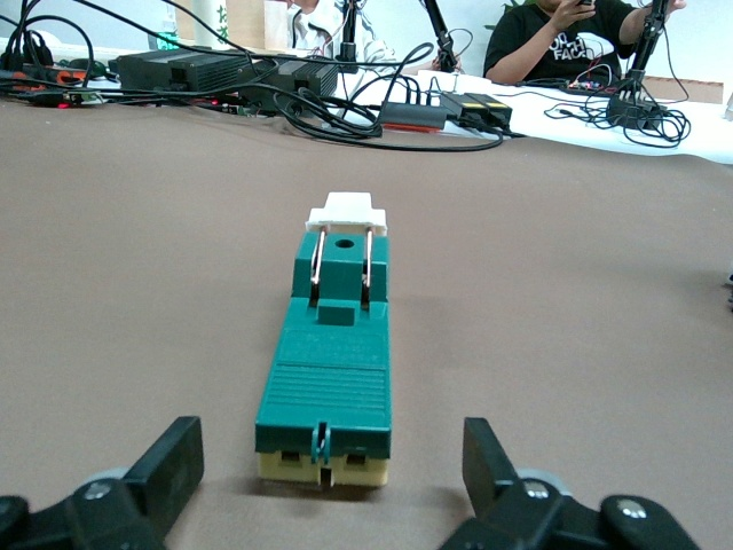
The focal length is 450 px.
the load switch near (332,367) distance from lens = 15.8cm
the surface at (88,517)/the surface at (94,363) closer to camera = The surface at (88,517)
depth of the surface at (280,236) = 30.9cm
